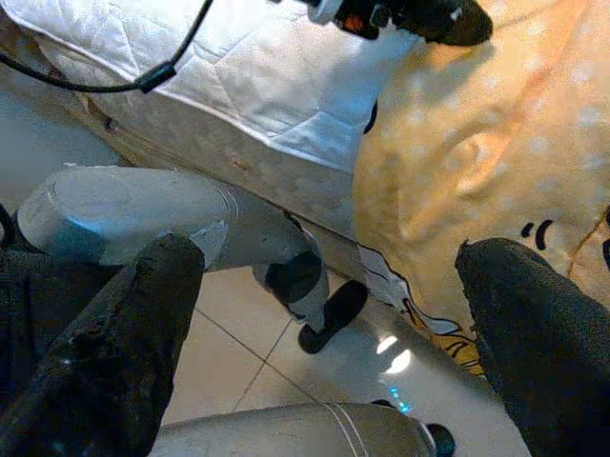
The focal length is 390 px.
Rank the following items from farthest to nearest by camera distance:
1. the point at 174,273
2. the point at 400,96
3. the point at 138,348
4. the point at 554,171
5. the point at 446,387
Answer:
the point at 446,387
the point at 400,96
the point at 554,171
the point at 174,273
the point at 138,348

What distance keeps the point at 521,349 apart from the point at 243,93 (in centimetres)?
43.1

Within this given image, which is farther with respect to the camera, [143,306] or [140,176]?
[140,176]

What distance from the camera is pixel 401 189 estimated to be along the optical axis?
0.342m

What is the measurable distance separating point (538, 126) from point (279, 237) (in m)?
0.303

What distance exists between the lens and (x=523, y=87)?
0.254 meters

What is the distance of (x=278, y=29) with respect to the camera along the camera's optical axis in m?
0.403

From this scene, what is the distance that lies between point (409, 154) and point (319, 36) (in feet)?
0.513

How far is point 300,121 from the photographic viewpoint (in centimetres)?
41.2

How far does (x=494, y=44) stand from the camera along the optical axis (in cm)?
26.6

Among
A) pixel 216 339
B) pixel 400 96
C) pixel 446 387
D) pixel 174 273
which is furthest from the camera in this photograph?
pixel 216 339

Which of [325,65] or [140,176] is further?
[325,65]

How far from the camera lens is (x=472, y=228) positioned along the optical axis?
0.310m

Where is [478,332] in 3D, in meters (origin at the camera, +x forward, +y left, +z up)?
(0.094, -0.042, -0.026)

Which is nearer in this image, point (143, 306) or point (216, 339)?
point (143, 306)

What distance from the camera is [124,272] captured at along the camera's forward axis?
3.11 inches

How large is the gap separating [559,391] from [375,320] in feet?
2.556

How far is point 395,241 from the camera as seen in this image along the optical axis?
0.390m

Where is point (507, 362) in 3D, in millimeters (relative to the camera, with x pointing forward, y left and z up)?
(79, -42, -28)

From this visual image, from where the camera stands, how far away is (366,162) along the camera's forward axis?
0.353 meters

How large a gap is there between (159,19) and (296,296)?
0.427 m

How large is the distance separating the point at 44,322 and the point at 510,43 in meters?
0.341

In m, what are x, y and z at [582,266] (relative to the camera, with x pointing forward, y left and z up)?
(0.273, -0.198, -0.029)
